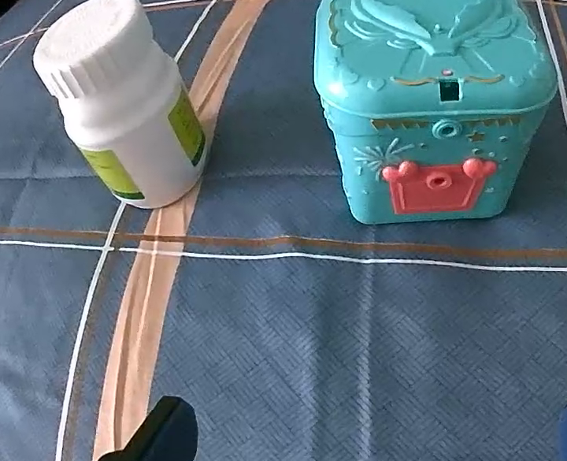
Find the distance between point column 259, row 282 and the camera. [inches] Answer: Close to 8.2 in.
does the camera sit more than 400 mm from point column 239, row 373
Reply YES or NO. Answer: NO.
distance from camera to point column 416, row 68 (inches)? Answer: Close to 5.5 in.
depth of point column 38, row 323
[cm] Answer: Its depth is about 22.5 cm.
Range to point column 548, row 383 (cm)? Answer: It's roughly 15.5 cm from the lens.
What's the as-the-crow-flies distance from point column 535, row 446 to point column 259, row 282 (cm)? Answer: It's about 13.0 cm.
